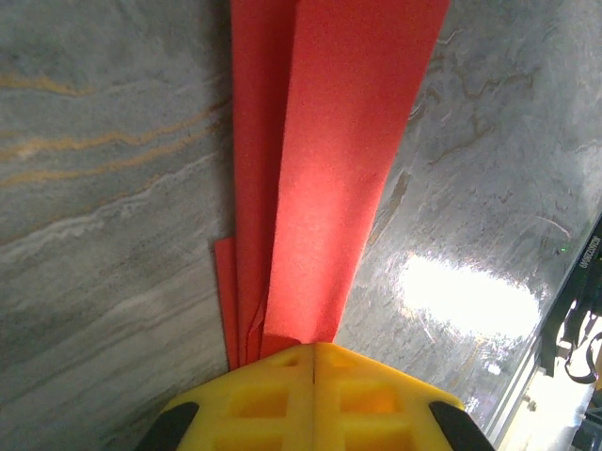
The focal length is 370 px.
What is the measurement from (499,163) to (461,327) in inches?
2.89

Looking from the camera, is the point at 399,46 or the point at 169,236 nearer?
the point at 169,236

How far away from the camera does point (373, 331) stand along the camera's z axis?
0.114 m

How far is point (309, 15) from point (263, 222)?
0.127 ft

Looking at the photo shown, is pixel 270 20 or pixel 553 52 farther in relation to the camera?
pixel 553 52

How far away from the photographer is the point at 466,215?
0.460 feet

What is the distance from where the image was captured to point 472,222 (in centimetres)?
14.7

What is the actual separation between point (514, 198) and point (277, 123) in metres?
0.150

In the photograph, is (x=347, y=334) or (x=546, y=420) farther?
(x=546, y=420)

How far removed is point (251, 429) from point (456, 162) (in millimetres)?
105

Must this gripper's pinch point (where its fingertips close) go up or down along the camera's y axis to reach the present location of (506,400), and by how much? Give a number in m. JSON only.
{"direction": "down", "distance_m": 0.089}

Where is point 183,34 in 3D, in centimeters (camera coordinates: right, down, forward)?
(-1.9, -2.9, 5.6)

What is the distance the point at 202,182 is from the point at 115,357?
1.28 inches

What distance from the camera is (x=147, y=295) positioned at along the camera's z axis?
6.2 centimetres

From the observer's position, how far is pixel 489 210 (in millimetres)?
156

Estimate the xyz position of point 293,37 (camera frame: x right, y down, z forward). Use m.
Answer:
(-0.002, -0.034, 0.065)

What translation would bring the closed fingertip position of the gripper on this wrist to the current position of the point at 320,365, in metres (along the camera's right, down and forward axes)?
(0.002, -0.006, -0.016)

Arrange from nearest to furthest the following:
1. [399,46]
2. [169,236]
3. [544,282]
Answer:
[169,236]
[399,46]
[544,282]

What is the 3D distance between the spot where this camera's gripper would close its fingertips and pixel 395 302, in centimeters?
3.9

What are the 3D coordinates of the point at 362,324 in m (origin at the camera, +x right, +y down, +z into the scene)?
(0.017, 0.029, 0.109)

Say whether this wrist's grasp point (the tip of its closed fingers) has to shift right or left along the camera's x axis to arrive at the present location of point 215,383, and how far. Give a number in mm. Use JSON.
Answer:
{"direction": "left", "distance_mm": 18}

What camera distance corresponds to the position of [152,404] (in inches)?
2.64

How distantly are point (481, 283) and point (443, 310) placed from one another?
0.113 feet

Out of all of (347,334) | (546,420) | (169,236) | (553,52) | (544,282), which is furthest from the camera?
(546,420)

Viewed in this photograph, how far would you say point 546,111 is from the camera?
17.8 centimetres

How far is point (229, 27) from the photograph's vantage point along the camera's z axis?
0.200 feet

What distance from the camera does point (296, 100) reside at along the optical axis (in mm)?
69
